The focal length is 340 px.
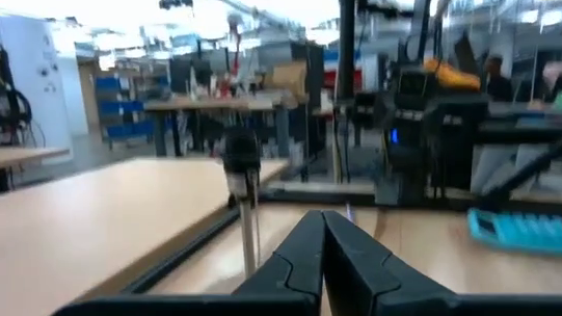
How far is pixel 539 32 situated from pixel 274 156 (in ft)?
11.530

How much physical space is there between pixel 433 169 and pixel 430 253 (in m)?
0.234

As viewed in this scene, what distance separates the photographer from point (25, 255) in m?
0.588

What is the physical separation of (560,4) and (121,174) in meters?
4.822

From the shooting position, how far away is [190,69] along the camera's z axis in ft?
10.062

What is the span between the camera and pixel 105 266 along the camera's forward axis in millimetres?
529

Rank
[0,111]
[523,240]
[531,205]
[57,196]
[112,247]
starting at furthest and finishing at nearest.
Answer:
[0,111]
[57,196]
[531,205]
[112,247]
[523,240]

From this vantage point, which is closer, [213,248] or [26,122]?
[213,248]

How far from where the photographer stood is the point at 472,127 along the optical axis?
3.140ft

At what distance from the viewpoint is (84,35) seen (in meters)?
5.226

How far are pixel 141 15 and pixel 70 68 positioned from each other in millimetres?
1296

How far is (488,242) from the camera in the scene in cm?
52.6

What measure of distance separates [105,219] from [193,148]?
291.2cm

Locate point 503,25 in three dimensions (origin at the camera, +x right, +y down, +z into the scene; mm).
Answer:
(2659, -1584, 3940)

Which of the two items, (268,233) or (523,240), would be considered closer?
(523,240)

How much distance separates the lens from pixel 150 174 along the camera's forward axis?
1.173 meters

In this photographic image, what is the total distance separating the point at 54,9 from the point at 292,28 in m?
3.206

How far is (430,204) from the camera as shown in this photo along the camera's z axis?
695mm

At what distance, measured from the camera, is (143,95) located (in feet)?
18.342

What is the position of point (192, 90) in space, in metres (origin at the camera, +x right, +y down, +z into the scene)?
(-0.741, -0.563, 2.870)

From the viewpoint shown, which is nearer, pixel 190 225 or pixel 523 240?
pixel 523 240

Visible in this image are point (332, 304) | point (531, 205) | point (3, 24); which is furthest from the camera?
point (3, 24)

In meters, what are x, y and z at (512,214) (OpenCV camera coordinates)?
(0.455, 0.111, 0.638)
